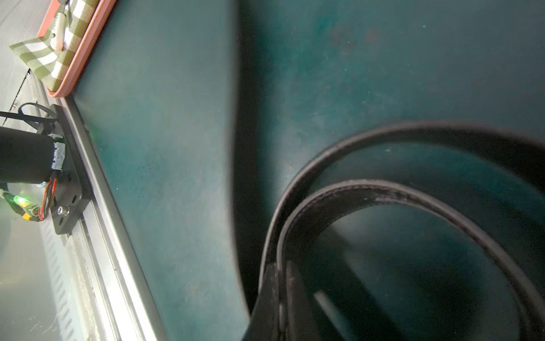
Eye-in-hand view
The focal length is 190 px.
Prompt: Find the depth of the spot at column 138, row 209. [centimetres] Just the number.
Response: 20.0

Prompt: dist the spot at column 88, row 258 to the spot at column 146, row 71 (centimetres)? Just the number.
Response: 21.3

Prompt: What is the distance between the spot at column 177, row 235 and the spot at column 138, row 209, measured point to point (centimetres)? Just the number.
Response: 6.4

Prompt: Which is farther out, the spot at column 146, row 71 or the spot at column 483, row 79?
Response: spot at column 146, row 71

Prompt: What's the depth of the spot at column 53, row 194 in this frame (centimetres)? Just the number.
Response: 24.9

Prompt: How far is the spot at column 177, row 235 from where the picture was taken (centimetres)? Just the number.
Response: 17.2

